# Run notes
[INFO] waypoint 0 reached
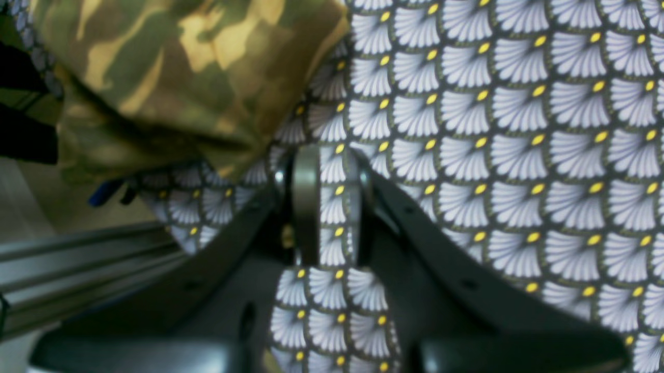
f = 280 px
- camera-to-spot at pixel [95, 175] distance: 190 millimeters.
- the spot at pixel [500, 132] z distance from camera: 158 millimeters.
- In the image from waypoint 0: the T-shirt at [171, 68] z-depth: 151 millimeters.
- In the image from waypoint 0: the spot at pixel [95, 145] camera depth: 176 millimeters.
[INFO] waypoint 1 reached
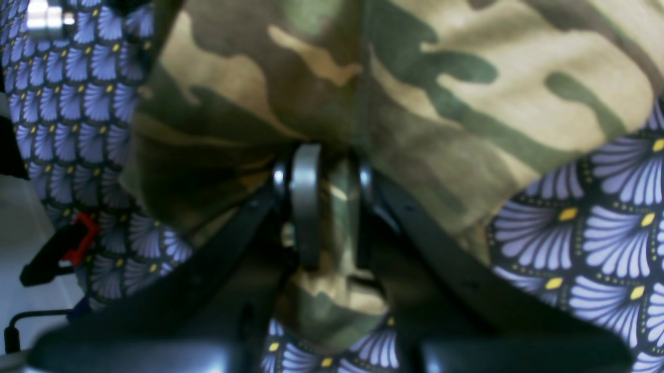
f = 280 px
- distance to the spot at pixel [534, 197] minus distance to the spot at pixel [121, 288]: -73 millimeters.
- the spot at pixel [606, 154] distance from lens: 96 millimeters.
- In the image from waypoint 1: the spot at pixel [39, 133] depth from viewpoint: 214 millimeters.
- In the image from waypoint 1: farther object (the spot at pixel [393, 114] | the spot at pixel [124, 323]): The spot at pixel [393, 114].
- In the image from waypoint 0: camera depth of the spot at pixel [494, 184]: 159 millimeters.
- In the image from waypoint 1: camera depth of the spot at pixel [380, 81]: 107 millimeters.
